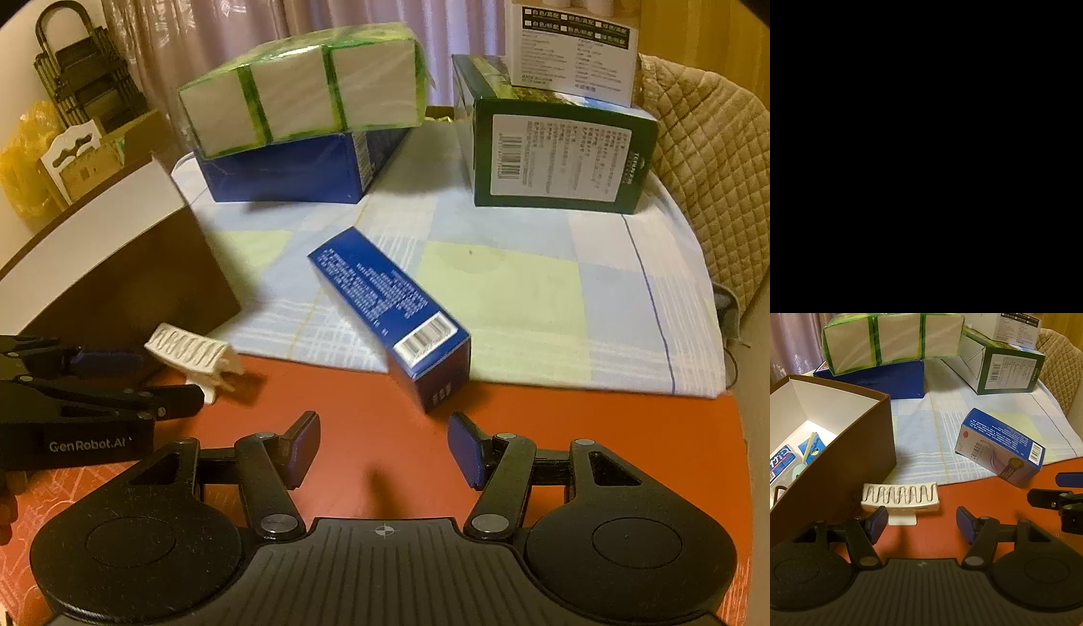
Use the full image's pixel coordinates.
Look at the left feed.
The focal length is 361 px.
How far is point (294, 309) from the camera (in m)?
0.298
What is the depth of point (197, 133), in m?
0.307
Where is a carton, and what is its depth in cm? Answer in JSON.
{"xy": [396, 314], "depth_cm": 19.8}
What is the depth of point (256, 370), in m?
0.269
